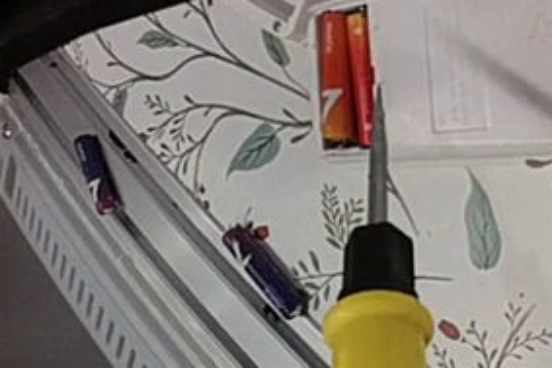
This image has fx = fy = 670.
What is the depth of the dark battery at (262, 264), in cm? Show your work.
Actual size: about 4.4 cm
Edges: (234, 227), (301, 314)
Size in the image = sqrt((301 - 234)^2 + (314 - 227)^2) = 110 px
Distance = focal length * actual size / size in the image = 670 * 4.4 / 110 = 26.8 cm
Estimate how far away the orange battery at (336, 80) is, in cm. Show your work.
Actual size: about 4.4 cm
Edges: (333, 12), (339, 146)
Size in the image = sqrt((339 - 333)^2 + (146 - 12)^2) = 134 px
Distance = focal length * actual size / size in the image = 670 * 4.4 / 134 = 22.0 cm
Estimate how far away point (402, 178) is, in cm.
22.0
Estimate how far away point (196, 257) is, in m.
0.287
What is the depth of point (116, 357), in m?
0.335
